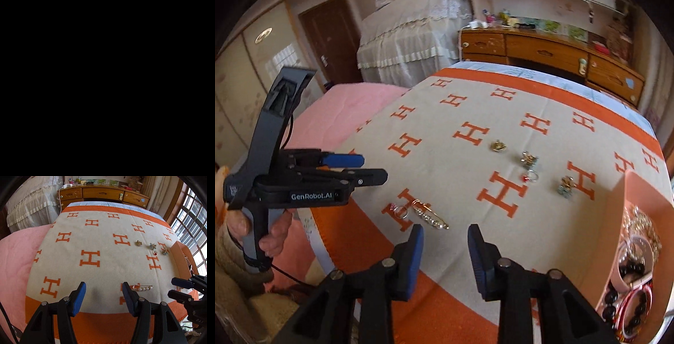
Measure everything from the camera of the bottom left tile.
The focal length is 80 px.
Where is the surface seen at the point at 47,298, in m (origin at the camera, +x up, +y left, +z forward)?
(-0.074, 0.121, 0.128)

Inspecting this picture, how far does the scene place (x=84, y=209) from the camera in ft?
1.028

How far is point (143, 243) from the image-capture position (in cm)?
22.5

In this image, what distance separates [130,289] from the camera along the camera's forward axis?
9.7 centimetres

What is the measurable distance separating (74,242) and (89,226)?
0.276 feet

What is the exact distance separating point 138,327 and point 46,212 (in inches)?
51.98

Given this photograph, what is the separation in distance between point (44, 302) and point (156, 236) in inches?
15.00

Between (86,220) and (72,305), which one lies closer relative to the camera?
(72,305)

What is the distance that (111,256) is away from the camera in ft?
0.622

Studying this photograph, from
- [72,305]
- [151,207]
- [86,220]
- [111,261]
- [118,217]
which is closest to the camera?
[72,305]

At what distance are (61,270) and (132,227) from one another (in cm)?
27.1

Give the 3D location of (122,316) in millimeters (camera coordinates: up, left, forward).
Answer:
(-102, -38, 127)

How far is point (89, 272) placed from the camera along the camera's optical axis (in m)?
0.167

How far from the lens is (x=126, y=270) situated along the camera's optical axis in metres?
0.175

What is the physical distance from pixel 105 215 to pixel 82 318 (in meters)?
0.350

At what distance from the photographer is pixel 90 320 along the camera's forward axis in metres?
0.120

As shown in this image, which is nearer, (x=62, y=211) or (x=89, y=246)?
(x=89, y=246)

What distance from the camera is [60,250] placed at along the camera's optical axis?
188 millimetres

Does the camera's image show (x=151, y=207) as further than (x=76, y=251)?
Yes

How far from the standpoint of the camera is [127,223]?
27.0 centimetres

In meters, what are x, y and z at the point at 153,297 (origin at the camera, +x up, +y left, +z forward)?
(-0.078, -0.117, 0.146)

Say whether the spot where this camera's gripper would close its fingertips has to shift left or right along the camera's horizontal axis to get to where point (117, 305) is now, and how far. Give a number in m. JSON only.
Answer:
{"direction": "right", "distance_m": 0.028}

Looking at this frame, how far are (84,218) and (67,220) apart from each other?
69mm

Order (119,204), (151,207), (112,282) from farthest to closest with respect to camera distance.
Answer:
(151,207) → (119,204) → (112,282)

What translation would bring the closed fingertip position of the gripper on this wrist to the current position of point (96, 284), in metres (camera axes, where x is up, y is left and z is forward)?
(-0.007, 0.012, 0.025)

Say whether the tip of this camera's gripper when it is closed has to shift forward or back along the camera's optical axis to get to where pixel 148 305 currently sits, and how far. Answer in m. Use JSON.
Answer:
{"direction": "back", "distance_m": 0.066}

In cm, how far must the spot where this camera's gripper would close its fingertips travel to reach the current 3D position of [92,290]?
3.2
